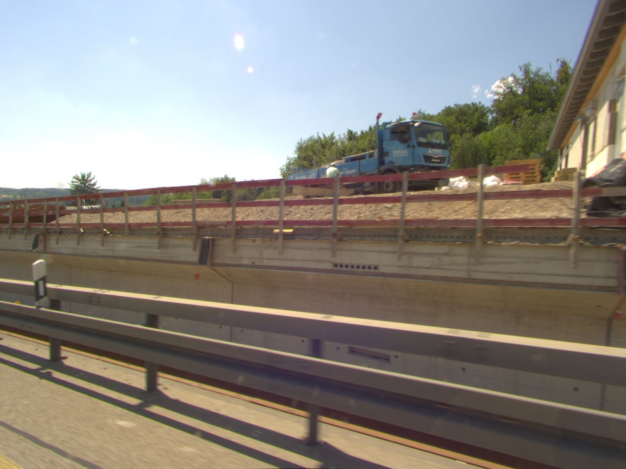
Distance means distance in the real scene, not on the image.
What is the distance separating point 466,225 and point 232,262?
651 centimetres

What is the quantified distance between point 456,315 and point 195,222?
7.86m

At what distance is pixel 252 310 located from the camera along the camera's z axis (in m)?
12.4

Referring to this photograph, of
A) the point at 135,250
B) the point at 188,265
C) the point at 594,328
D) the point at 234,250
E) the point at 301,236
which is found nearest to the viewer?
the point at 594,328

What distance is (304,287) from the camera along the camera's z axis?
1122 cm

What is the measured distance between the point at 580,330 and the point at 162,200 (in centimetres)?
1189

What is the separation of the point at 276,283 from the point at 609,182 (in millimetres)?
8164

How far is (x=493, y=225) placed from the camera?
797 centimetres

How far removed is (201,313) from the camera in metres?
13.5

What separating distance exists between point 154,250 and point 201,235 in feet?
7.57

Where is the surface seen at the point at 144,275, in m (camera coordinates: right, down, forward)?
(-6.75, 1.57, 15.07)

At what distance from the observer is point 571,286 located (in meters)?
7.43

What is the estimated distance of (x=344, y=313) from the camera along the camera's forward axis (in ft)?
35.5

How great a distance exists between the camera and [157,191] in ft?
42.1

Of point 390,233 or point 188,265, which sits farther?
point 188,265

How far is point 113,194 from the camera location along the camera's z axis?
1403 centimetres

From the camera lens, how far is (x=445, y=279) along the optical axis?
850cm

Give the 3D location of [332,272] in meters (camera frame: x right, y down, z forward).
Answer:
(0.49, 0.95, 9.81)

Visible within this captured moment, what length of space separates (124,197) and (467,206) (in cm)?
1140

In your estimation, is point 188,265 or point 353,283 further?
point 188,265

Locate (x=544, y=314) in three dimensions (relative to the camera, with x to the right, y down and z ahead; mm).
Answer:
(5047, 1683, 8576)

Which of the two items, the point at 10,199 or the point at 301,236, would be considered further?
the point at 10,199

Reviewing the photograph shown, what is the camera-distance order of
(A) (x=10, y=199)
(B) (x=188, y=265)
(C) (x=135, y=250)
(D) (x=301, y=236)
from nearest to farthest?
(D) (x=301, y=236) < (B) (x=188, y=265) < (C) (x=135, y=250) < (A) (x=10, y=199)
